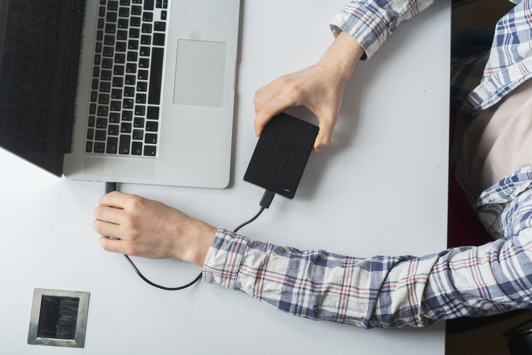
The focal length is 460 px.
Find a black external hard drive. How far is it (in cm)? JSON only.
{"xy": [282, 155], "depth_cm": 67.6}
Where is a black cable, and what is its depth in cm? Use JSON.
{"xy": [263, 205], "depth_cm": 67.9}
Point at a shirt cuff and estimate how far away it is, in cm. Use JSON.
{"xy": [224, 258], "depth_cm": 65.4}
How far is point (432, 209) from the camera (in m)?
0.698
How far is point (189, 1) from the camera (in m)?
0.724
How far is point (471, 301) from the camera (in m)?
0.613
